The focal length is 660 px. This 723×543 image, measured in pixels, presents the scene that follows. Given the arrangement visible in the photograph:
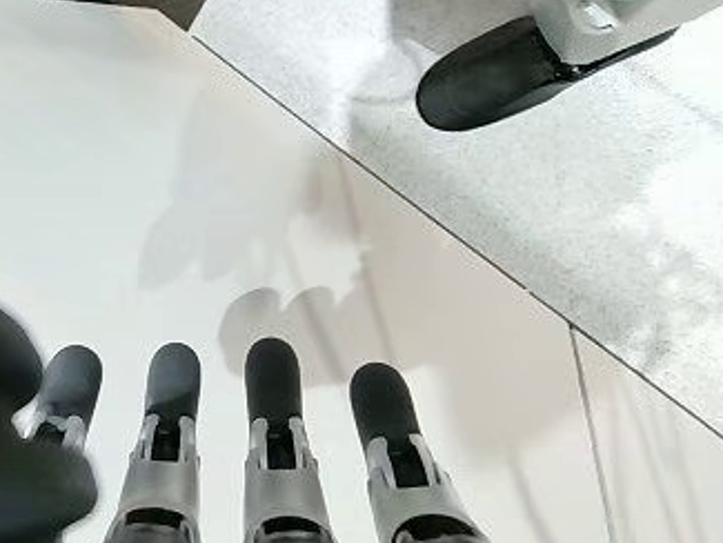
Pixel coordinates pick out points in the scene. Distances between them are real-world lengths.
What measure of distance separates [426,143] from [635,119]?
0.542 feet

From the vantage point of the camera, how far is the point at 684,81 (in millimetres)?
602

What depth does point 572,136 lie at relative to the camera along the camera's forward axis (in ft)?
2.07

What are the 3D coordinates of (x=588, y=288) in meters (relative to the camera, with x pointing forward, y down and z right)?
(0.655, 0.015, 0.193)

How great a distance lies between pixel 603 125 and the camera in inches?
24.50

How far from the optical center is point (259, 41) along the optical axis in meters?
0.67

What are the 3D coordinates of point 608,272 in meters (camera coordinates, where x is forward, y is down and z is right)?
(0.649, 0.001, 0.207)

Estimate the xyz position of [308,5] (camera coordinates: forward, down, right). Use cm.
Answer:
(65.3, -26.1, -5.3)

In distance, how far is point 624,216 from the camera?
2.084 feet

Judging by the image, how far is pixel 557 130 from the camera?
632 millimetres

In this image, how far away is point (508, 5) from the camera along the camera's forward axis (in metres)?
0.62

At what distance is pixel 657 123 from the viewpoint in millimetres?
613

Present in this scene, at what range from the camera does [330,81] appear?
26.25 inches
